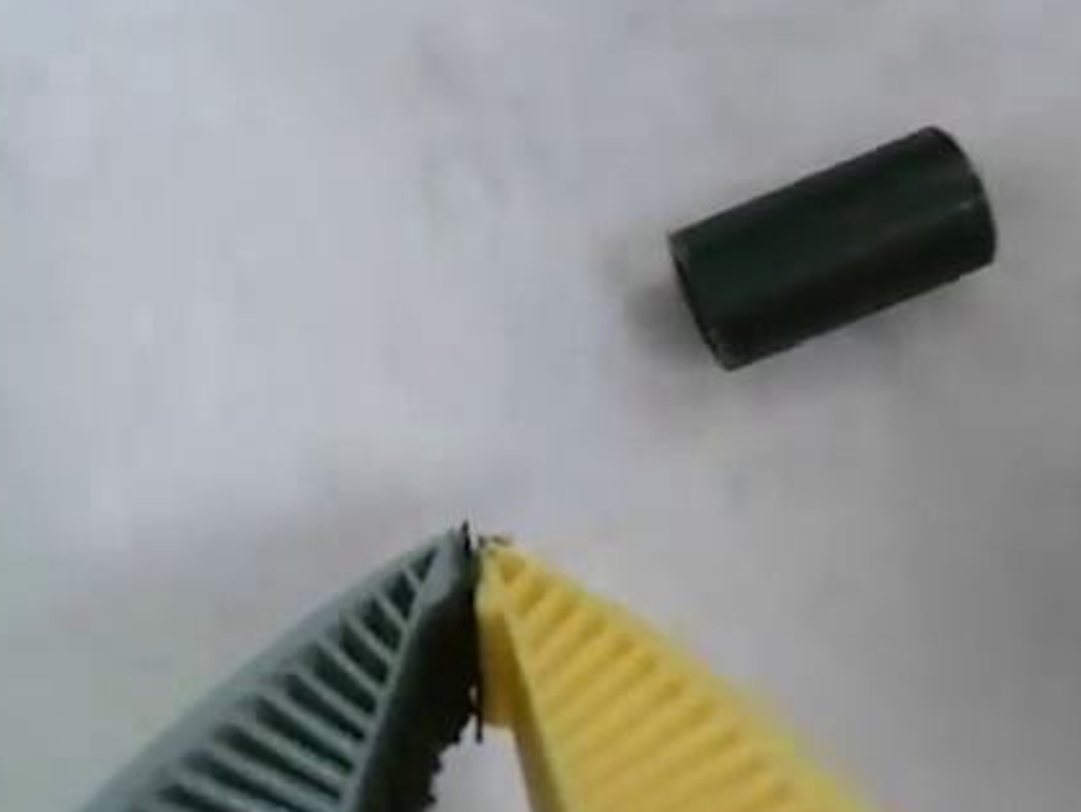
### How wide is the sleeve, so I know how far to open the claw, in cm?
1.8 centimeters.

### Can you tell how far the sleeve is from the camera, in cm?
13.3 centimeters.

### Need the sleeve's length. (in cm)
3.6 centimeters.

